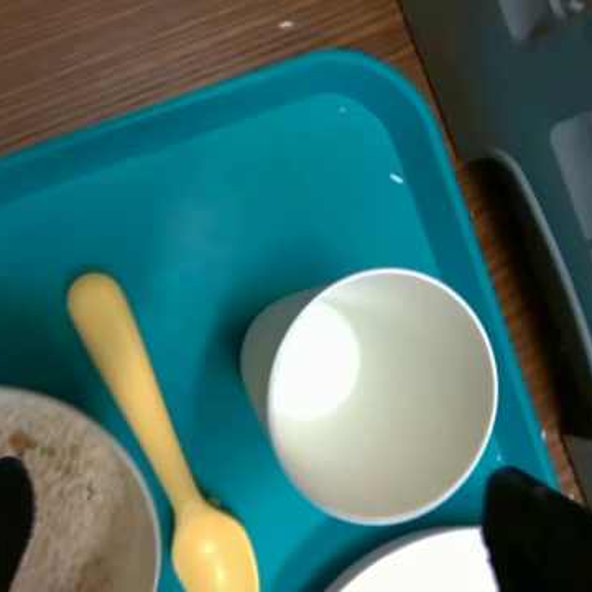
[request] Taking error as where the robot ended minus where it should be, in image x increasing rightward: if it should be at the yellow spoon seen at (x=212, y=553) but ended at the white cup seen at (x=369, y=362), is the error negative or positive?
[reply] Positive
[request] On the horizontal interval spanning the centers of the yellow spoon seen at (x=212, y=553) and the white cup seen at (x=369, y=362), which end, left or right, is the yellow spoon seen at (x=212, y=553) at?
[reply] Left
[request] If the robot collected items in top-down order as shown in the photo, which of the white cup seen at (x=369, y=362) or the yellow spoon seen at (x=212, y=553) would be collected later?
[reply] The yellow spoon
